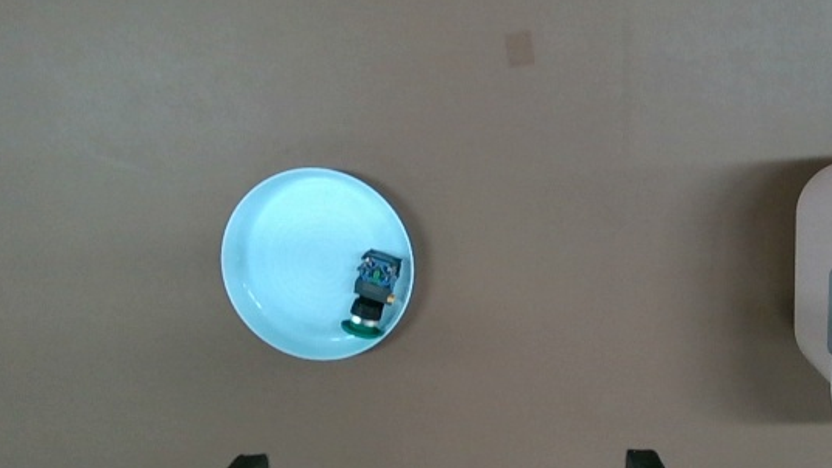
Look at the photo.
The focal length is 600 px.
<question>Width across the blue plate near <296, 237>, please.
Options: 3 cm | 10 cm | 18 cm | 5 cm</question>
<answer>18 cm</answer>
<question>From the camera, how far is the blue plate near <296, 237>?
Options: 85 cm | 39 cm | 27 cm | 58 cm</question>
<answer>58 cm</answer>
